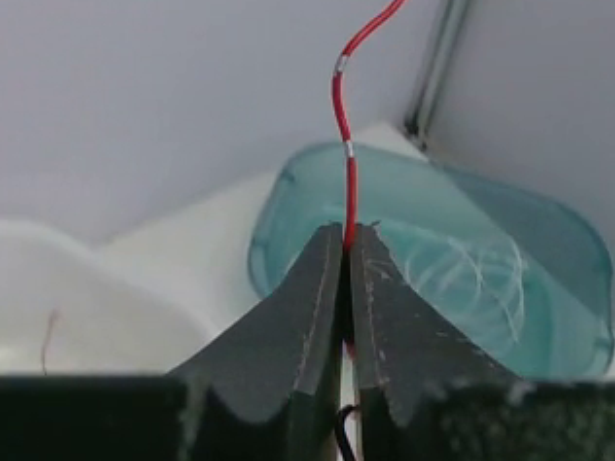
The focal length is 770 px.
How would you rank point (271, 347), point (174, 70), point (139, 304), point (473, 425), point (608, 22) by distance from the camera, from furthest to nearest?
1. point (608, 22)
2. point (174, 70)
3. point (139, 304)
4. point (271, 347)
5. point (473, 425)

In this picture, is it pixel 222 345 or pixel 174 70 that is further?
pixel 174 70

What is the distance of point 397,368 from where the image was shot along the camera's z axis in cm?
8.1

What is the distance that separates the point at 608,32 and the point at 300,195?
0.374 metres

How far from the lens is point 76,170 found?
726mm

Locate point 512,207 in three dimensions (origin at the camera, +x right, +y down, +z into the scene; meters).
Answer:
(0.235, -0.027, 0.865)

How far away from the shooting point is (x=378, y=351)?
0.087m

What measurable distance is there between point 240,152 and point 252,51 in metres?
0.145

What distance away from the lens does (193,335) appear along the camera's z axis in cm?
62.3

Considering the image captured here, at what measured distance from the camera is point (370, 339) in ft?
0.300

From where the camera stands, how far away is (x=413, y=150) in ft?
3.343

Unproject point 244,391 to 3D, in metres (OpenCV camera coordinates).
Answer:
(-0.006, 0.015, 0.073)

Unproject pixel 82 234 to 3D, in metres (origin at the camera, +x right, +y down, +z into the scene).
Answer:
(-0.228, 0.003, 0.798)

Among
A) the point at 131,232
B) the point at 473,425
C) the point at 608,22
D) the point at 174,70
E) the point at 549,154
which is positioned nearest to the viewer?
the point at 473,425

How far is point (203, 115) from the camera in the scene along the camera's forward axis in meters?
0.787

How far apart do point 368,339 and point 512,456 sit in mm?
59

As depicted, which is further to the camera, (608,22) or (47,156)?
(608,22)

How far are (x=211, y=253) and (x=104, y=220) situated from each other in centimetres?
11.7

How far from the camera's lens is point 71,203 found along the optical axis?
753 millimetres

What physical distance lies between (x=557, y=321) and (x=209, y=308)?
371 mm

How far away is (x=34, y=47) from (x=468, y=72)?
1.841 feet

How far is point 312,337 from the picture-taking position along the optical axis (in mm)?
92

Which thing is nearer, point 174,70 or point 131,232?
point 174,70
